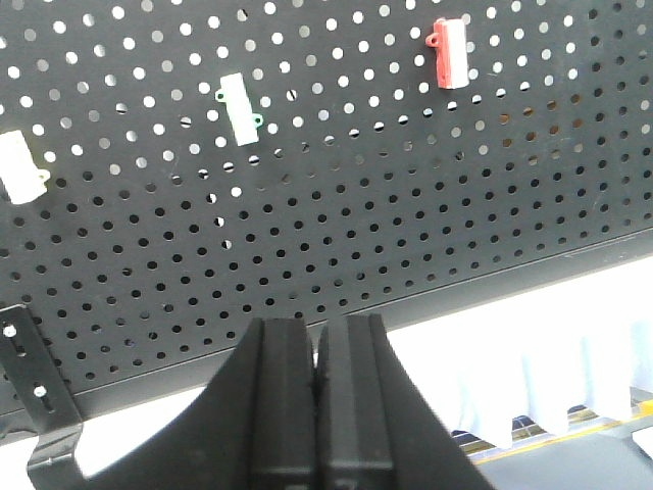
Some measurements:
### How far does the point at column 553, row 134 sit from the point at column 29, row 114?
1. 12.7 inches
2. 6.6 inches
1

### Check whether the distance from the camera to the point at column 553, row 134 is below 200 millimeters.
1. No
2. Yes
1

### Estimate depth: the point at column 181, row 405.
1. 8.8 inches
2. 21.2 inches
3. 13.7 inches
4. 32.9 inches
3

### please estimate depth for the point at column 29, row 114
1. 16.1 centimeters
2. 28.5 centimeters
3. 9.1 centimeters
2

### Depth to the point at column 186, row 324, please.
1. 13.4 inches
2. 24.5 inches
1

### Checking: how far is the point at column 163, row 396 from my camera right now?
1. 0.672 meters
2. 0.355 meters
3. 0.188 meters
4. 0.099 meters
2

